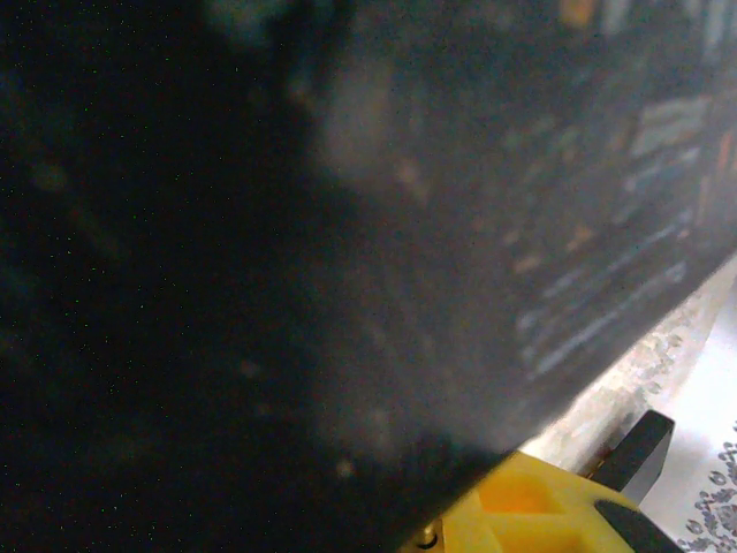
point 659,509 z distance from camera: 50.2cm
point 638,445 distance from viewpoint: 32.0cm
point 689,392 distance to camera: 49.7cm
